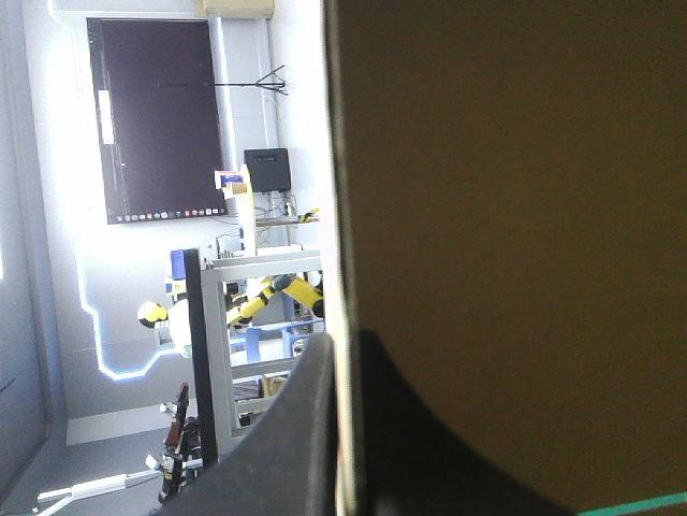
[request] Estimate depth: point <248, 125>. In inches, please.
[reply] 195
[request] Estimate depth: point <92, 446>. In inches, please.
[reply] 186
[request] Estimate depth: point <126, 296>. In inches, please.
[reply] 190
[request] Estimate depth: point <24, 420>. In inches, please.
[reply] 169
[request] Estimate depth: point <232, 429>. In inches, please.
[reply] 61
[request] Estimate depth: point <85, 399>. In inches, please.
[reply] 190
